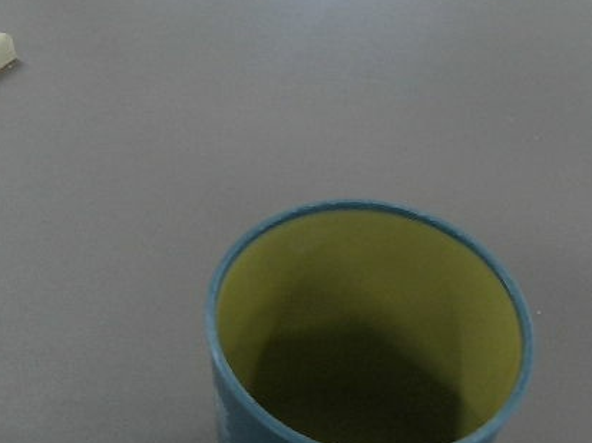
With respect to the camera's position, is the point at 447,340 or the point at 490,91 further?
the point at 490,91

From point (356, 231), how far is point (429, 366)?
54 mm

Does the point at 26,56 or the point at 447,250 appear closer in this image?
the point at 447,250

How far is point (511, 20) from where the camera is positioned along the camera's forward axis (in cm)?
50.8

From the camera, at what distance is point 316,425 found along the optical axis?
236mm

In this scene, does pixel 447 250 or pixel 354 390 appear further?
pixel 354 390

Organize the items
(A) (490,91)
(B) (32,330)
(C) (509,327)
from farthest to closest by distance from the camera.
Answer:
(A) (490,91), (B) (32,330), (C) (509,327)

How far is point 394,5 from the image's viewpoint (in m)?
0.519

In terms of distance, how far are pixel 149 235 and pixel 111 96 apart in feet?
0.411

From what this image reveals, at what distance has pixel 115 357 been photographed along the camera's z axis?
265 mm

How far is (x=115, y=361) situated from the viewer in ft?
0.865

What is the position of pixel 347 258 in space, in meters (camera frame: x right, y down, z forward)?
(0.016, 0.011, 0.203)

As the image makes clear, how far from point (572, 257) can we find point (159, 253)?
0.197m

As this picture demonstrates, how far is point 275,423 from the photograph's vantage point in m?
0.138

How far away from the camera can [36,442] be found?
9.34 inches

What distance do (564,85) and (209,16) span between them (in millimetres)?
253

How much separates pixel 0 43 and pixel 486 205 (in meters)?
0.307

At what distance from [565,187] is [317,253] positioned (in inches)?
8.46

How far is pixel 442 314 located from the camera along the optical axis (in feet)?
0.658

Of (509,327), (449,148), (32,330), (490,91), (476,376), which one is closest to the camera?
(509,327)

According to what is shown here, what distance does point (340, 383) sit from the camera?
0.238 meters

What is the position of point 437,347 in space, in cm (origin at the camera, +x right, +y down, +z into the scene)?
(4.4, 3.9, 20.8)

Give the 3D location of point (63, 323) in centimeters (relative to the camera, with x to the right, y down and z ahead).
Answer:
(-9.5, 4.2, 27.6)
